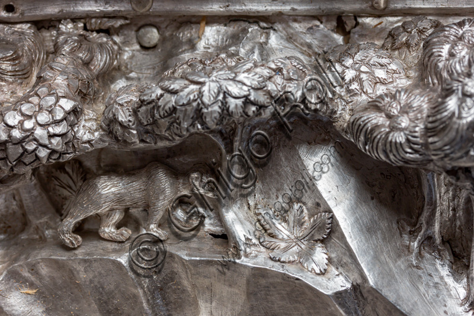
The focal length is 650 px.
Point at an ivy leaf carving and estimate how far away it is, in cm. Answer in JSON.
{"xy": [297, 238], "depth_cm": 25.6}
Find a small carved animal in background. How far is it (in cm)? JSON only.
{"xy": [122, 198], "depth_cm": 26.7}
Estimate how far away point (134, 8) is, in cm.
27.3
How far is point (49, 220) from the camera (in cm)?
28.3
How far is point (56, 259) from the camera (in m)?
0.268
